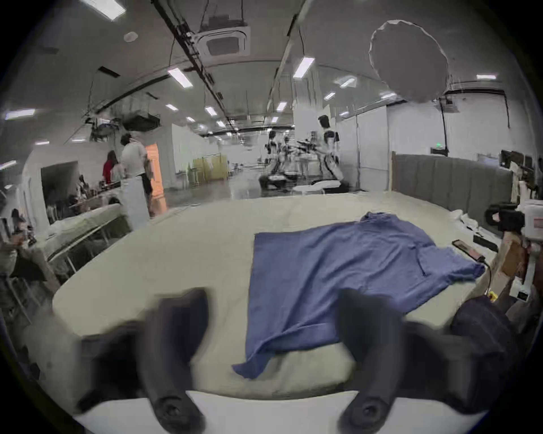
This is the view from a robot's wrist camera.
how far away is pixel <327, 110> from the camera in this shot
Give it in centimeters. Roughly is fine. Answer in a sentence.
Relative to the camera, pixel <327, 110> sits at a depth of 317 cm.

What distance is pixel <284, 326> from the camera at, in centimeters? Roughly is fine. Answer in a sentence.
Pixel <284, 326> has a depth from the camera of 23 cm.

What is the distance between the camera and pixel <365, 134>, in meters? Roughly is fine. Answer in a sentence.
Pixel <365, 134> has a depth from the camera of 2.73 m.

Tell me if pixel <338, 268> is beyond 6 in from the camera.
yes

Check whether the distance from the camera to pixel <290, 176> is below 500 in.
yes

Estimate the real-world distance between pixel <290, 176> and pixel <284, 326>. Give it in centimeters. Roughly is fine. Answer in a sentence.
The distance separating pixel <290, 176> and pixel <284, 326> is roughly 496 cm.

